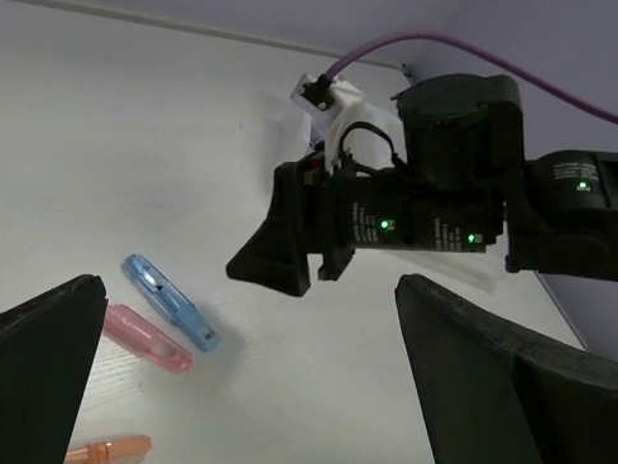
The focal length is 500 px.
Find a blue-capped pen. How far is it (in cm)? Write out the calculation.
Location: (166, 297)
Endpoints: (127, 258), (215, 347)
Size in the image = sqrt((215 - 127)**2 + (347 - 258)**2) = 125 px
Physical size ~ 11.9 cm
Distance from the camera = focal length * physical size / size in the image = 500 * 11.9 / 125 = 47.6 cm
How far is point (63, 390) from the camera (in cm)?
12.1
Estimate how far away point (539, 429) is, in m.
0.073
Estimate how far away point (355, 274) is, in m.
0.608
